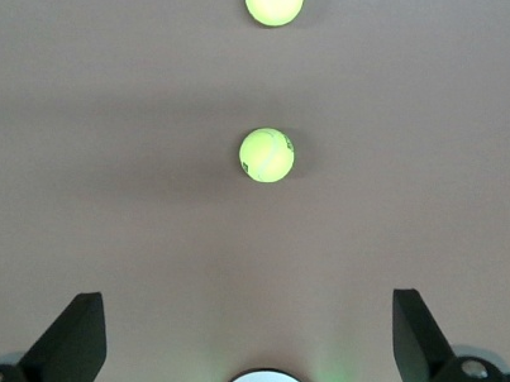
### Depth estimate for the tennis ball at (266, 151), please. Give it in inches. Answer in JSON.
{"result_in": 23.4}

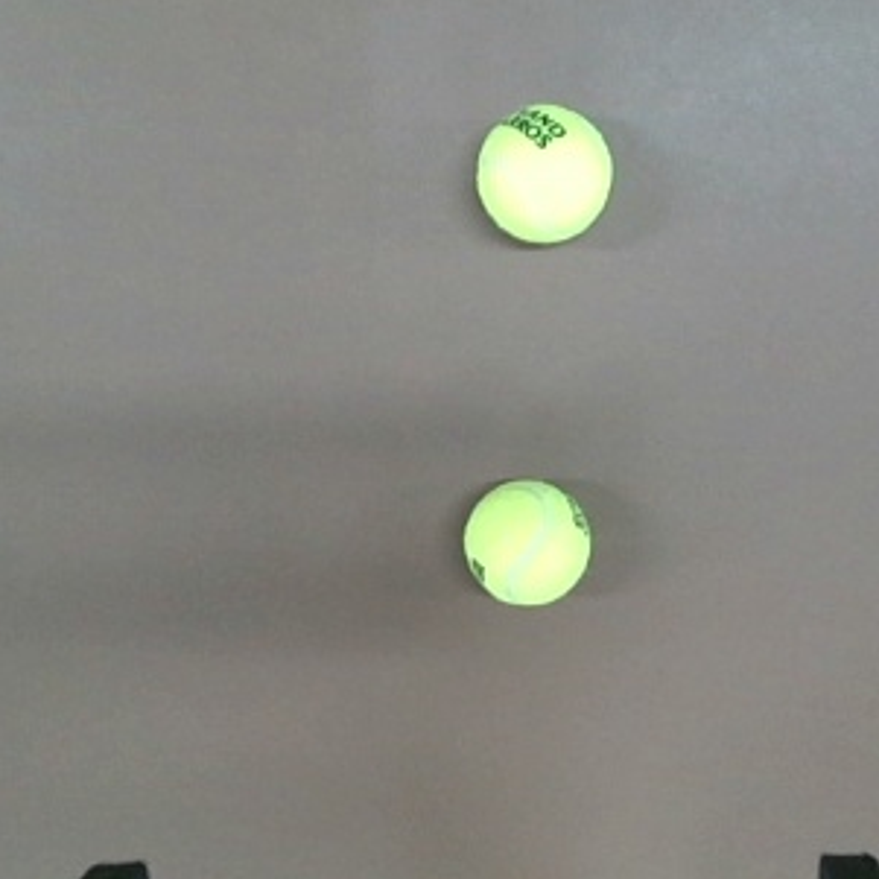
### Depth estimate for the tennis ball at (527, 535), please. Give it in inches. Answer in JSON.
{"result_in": 23.3}

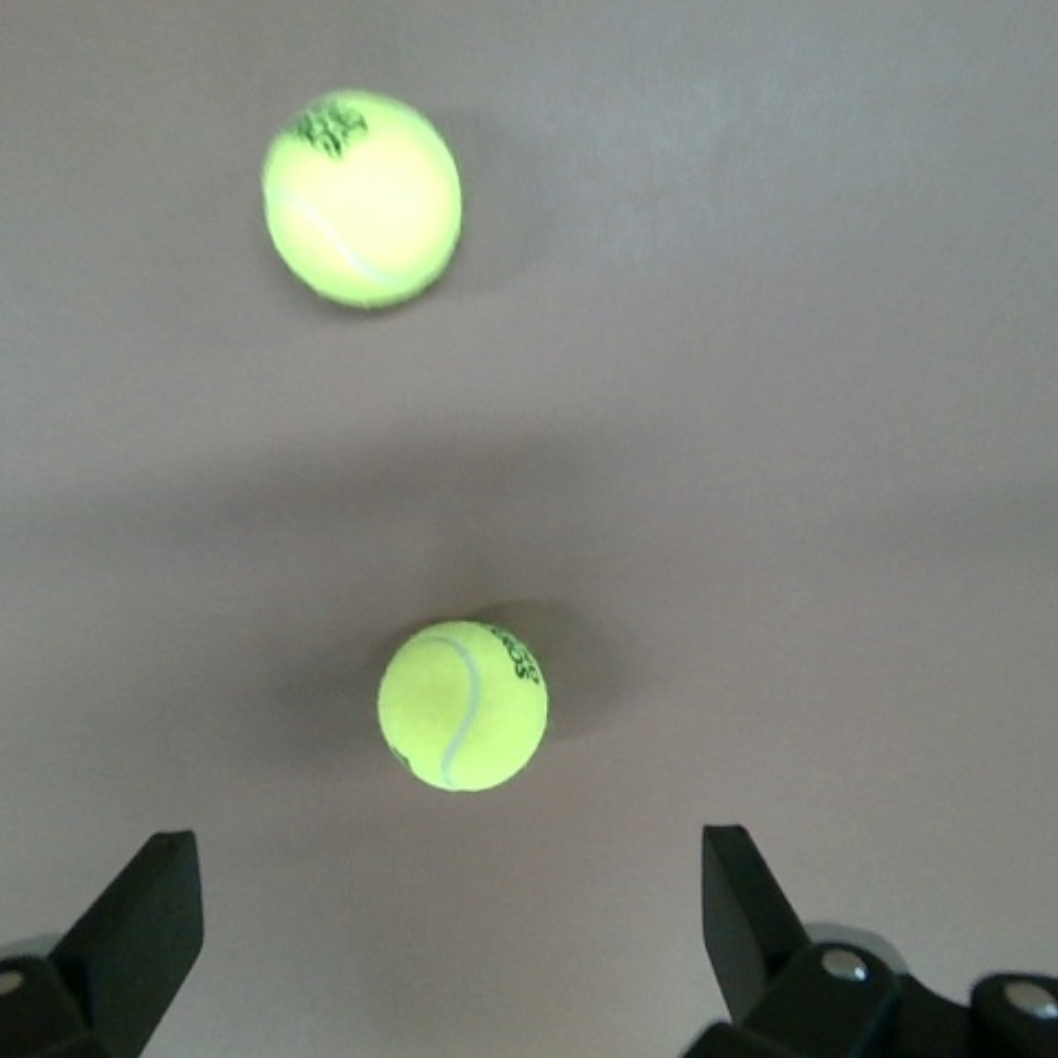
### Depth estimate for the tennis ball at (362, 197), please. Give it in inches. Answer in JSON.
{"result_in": 10.4}

